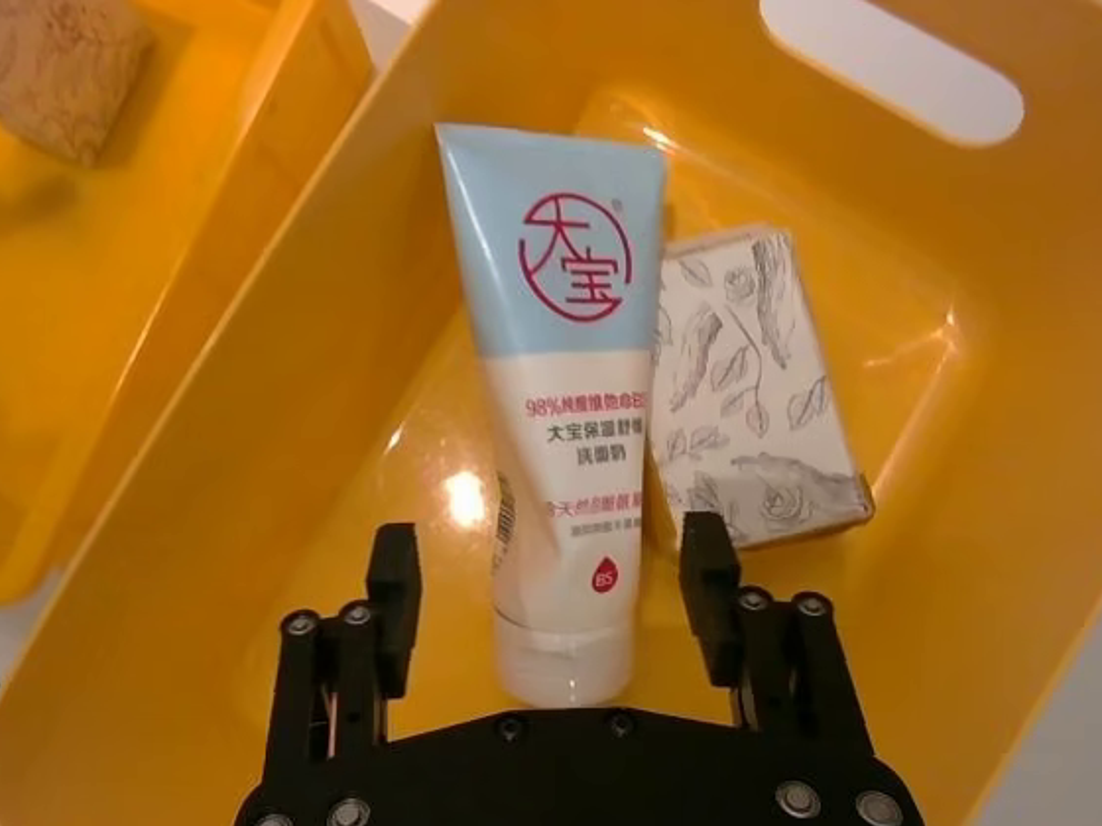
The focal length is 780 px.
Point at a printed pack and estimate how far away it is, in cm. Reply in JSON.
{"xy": [748, 384], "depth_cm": 22.7}
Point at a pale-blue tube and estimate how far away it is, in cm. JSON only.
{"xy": [569, 392], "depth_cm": 19.8}
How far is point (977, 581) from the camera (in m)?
0.218
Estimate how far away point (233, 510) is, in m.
0.221
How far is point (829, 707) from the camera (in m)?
0.138
